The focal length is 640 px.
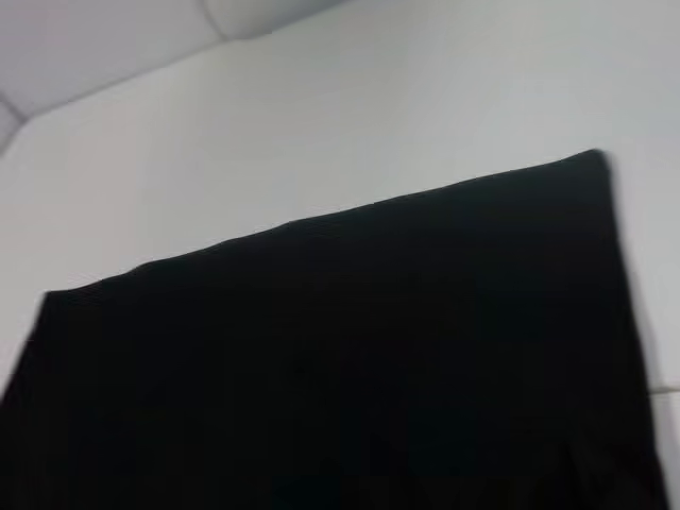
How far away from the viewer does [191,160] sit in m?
0.716

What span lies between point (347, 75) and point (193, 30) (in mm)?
313

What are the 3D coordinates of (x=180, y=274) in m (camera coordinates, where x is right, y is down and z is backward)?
(-0.151, 0.016, -0.582)

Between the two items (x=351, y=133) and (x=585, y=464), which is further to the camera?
(x=351, y=133)

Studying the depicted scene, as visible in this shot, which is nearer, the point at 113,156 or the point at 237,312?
the point at 237,312

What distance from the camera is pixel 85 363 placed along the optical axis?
21.98 inches

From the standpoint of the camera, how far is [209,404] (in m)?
0.461

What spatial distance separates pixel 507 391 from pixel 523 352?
0.027 meters

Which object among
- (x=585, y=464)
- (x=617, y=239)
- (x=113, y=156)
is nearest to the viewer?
(x=585, y=464)

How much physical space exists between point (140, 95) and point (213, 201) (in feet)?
1.172

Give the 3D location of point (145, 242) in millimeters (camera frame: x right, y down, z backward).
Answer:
(-203, -14, -649)

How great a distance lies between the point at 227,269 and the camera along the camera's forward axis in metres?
0.554

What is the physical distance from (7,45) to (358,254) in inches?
29.28

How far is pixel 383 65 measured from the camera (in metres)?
0.662

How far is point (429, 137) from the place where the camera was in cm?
54.6

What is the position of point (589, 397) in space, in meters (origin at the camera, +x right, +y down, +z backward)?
(0.126, 0.073, -0.336)

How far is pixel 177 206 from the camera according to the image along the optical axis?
665 mm

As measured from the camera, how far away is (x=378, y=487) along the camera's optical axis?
0.354 metres

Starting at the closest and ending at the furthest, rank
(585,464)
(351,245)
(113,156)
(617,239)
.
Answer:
(585,464) → (617,239) → (351,245) → (113,156)

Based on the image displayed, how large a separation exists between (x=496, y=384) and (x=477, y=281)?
0.078 m

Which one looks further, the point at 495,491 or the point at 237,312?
the point at 237,312

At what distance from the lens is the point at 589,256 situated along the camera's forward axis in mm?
394

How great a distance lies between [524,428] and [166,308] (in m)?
0.334
